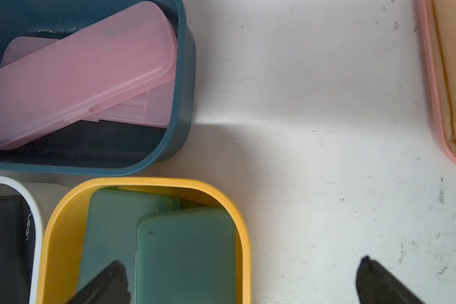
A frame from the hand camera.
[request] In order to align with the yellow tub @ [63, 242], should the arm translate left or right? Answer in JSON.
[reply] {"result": "left"}
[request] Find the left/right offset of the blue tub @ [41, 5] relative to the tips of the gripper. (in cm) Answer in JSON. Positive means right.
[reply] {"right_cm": -21.9}
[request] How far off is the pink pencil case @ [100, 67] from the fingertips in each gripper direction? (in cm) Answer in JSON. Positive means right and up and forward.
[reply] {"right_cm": -13.5, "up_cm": 3.3, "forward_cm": 17.3}
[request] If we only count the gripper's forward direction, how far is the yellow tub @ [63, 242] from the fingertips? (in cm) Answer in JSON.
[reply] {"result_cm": 8.0}
